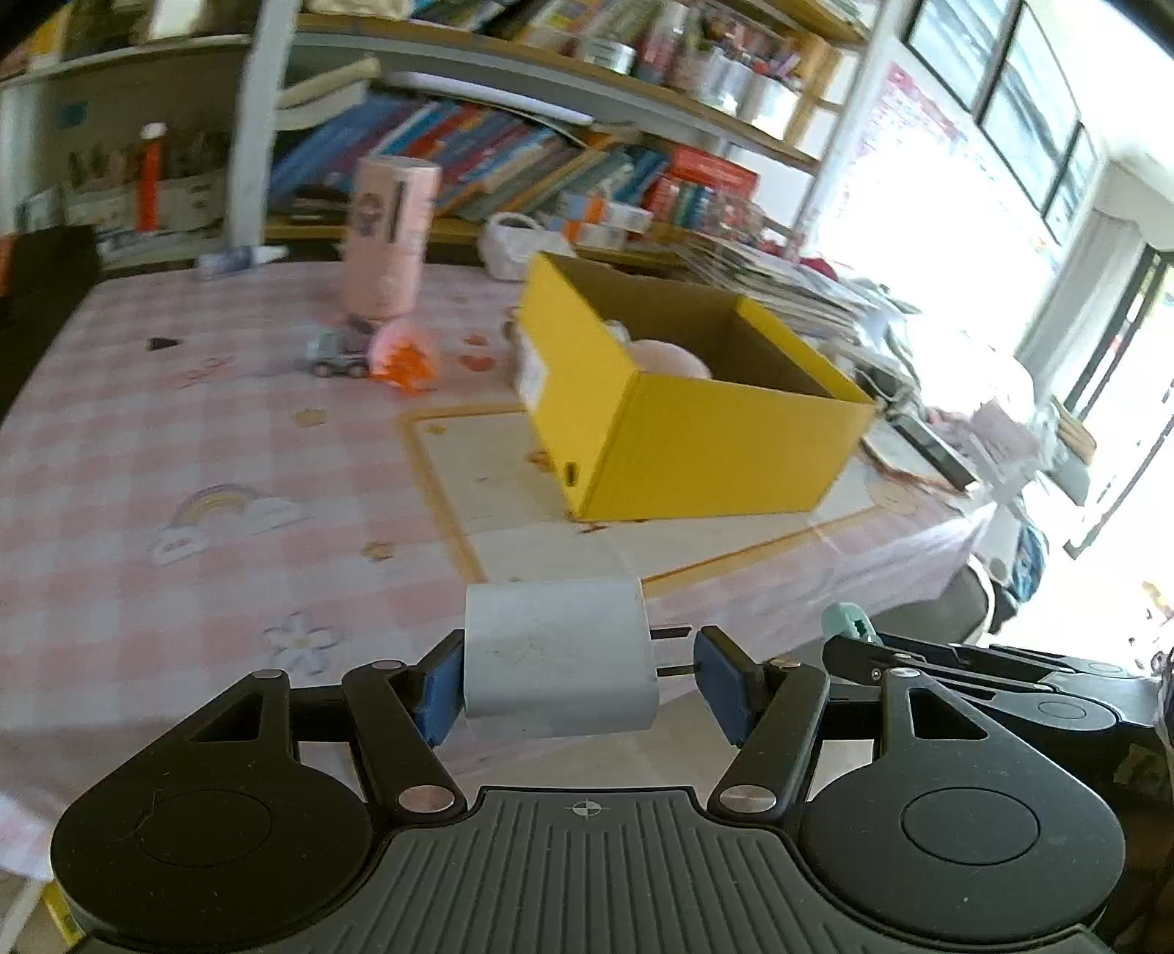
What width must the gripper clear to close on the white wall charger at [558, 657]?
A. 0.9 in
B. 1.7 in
B. 1.7 in
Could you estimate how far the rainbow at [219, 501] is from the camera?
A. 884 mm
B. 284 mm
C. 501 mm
B. 284 mm
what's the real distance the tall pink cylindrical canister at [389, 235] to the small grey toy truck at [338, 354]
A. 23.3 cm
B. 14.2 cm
B. 14.2 cm
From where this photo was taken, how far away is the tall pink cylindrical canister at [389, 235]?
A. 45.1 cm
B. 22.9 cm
A. 45.1 cm
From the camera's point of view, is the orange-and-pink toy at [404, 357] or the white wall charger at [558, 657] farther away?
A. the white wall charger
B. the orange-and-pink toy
B. the orange-and-pink toy
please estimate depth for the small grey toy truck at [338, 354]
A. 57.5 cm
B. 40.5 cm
B. 40.5 cm
